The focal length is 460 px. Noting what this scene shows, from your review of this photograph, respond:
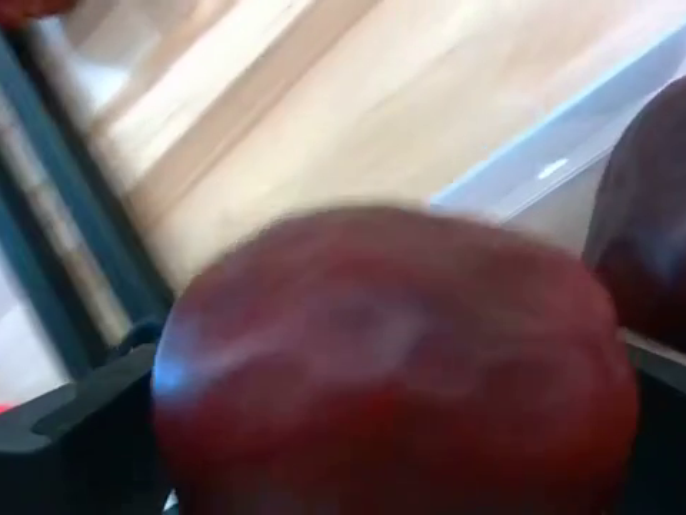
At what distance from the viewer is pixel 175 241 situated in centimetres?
23.6

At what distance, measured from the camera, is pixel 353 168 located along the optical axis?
198 millimetres

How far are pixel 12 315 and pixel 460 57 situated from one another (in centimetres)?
29.0

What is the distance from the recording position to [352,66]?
7.68 inches

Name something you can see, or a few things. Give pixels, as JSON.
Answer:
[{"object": "dark maroon pepper", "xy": [398, 356]}]

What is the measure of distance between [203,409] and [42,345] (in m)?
0.265

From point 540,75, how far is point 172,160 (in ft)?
0.562

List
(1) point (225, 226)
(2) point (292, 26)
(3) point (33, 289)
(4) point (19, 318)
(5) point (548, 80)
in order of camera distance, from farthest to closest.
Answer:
(4) point (19, 318) > (3) point (33, 289) > (1) point (225, 226) > (2) point (292, 26) > (5) point (548, 80)

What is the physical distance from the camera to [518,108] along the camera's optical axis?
0.567 ft

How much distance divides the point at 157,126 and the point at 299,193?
0.285 feet

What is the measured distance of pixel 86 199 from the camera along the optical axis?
23.3 cm

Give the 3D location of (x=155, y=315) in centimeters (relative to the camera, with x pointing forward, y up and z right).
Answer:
(21.9, -2.8, -8.9)

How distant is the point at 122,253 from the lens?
0.741ft

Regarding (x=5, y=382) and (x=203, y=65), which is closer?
(x=203, y=65)

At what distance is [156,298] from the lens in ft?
0.723

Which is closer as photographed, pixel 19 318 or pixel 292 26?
pixel 292 26

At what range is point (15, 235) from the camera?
0.249 metres

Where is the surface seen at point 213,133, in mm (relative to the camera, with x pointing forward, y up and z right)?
(222, 59, -62)
